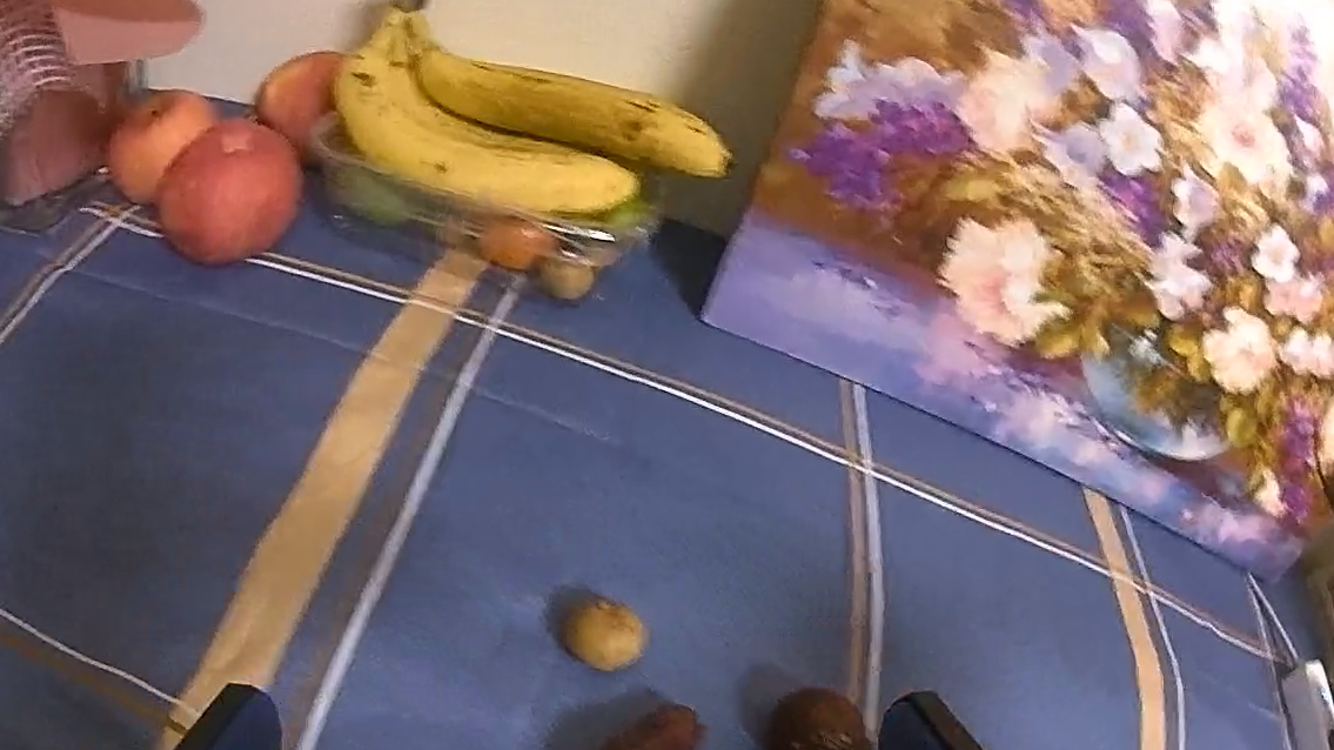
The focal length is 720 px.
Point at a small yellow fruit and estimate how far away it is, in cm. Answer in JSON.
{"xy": [604, 635], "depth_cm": 23.9}
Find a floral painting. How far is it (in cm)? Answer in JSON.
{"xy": [1093, 189], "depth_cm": 28.8}
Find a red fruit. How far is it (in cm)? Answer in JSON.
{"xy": [232, 189], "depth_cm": 29.7}
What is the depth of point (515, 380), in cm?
32.2
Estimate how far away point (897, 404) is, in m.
0.386
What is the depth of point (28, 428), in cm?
24.3
